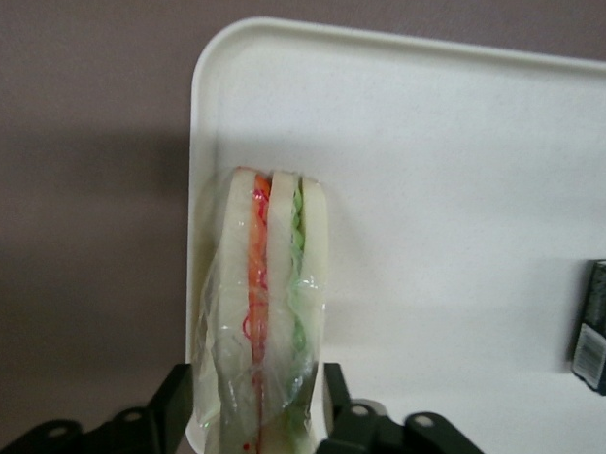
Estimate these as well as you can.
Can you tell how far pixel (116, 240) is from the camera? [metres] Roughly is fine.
0.21
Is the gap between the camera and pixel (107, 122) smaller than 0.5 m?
Yes.
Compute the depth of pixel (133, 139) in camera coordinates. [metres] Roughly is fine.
0.20
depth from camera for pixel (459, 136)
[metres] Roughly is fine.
0.20
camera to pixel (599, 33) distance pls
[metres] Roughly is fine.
0.19
